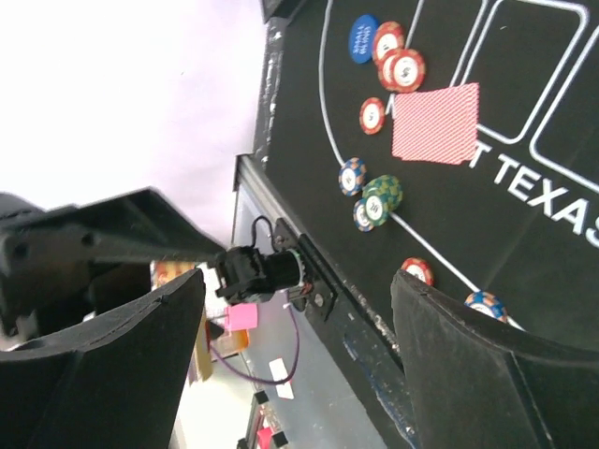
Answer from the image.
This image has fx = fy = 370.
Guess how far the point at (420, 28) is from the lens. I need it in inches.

13.4 inches

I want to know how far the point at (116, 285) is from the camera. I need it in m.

0.256 meters

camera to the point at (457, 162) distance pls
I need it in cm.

32.9 centimeters

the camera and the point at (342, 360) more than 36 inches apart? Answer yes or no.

no

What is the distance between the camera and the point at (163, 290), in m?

0.115 meters

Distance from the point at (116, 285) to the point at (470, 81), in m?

0.321 meters

